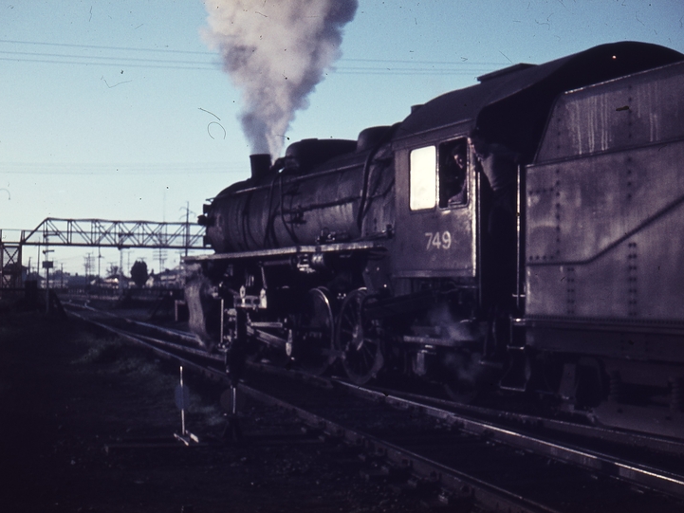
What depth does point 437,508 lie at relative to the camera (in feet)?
17.2

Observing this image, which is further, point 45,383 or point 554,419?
point 45,383

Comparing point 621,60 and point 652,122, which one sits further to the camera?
point 621,60

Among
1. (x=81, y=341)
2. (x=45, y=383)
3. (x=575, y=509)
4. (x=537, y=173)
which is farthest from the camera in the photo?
(x=81, y=341)

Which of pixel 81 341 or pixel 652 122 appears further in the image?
pixel 81 341

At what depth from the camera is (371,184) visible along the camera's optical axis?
10856 millimetres

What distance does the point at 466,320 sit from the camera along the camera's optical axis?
8.66 meters

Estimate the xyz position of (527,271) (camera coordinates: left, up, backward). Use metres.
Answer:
(-1.85, -0.15, -7.58)

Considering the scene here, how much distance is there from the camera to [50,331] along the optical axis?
2458 centimetres

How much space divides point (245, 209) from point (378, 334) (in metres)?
6.12

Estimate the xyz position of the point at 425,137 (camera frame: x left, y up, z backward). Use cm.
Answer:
(-103, 146, -936)

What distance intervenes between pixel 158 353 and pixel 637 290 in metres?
12.1

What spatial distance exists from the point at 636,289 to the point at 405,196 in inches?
152

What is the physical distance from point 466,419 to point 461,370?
48.2 inches

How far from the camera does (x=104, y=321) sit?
31.8 metres

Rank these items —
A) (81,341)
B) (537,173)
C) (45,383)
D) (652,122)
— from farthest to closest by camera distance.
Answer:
(81,341) → (45,383) → (537,173) → (652,122)

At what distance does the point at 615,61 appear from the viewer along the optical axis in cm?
809

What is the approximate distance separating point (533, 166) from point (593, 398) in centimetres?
233

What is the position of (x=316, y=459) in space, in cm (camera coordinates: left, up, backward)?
(23, -180, -677)

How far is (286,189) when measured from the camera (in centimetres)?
1369

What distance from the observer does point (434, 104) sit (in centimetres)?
978

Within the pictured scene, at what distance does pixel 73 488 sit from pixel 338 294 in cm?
667

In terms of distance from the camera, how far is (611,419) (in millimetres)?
6873
